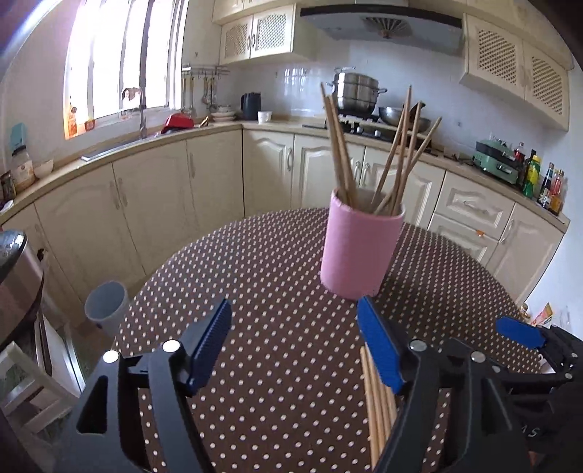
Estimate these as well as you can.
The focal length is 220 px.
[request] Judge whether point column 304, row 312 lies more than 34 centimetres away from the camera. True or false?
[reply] False
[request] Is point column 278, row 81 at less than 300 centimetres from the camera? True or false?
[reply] True
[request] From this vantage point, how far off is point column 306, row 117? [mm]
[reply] 1615 millimetres, roughly.
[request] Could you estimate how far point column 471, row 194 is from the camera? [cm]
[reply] Roughly 77.6 centimetres from the viewpoint.
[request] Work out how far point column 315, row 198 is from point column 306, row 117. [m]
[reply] Somewhere around 0.833 metres.
